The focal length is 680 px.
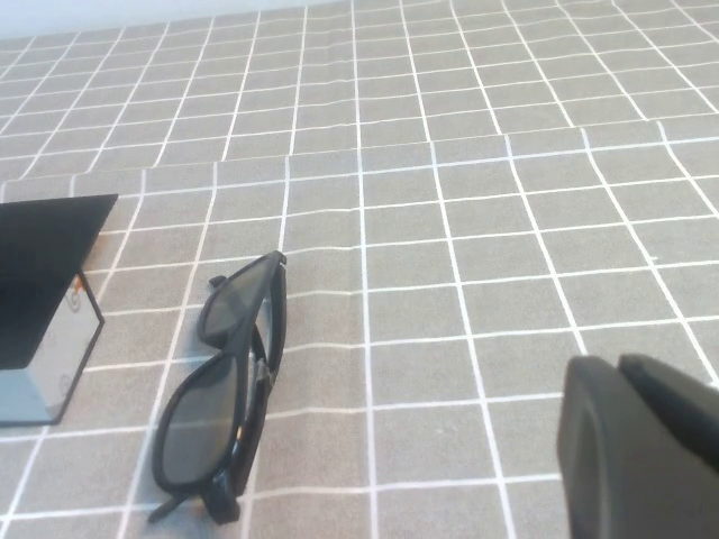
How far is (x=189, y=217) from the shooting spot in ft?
1.433

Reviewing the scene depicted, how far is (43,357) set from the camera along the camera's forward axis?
0.307 m

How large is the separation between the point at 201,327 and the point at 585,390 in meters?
0.271

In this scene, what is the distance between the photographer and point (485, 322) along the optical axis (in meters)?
0.336

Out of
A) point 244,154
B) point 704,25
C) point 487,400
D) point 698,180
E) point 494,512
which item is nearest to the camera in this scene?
point 494,512

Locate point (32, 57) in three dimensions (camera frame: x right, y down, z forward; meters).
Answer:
(-0.331, -0.231, 0.699)

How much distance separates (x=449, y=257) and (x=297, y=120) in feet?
0.690

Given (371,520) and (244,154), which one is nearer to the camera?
(371,520)

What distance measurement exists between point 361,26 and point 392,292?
0.400 meters

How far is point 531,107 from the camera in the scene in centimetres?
50.0

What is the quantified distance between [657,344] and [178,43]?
559mm

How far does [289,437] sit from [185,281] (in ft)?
0.435

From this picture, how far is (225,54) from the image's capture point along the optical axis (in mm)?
649

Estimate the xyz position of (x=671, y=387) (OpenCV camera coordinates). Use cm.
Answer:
(4.5, 1.5, 9.9)

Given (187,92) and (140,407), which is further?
(187,92)

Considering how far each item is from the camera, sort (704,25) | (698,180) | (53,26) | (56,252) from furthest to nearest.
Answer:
(53,26), (704,25), (698,180), (56,252)

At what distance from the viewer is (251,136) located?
0.515 m

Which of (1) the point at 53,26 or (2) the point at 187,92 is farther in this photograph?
(1) the point at 53,26

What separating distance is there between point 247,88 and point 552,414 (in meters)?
0.409

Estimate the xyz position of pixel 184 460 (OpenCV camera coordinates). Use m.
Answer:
(-0.070, 0.072, 0.277)

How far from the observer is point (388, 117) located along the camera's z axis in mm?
514

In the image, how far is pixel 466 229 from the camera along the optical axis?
0.395 metres

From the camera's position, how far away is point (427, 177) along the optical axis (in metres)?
0.442
